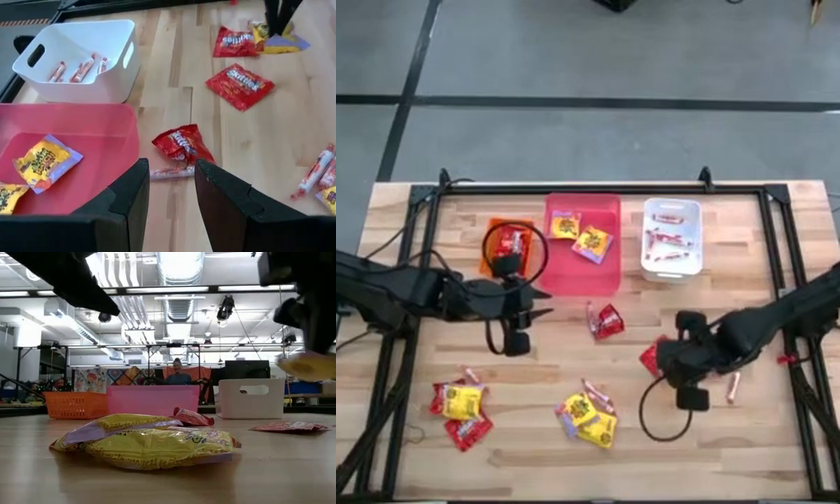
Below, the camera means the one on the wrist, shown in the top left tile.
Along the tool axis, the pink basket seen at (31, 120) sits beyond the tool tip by 0.250 m.
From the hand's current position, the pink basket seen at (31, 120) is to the left.
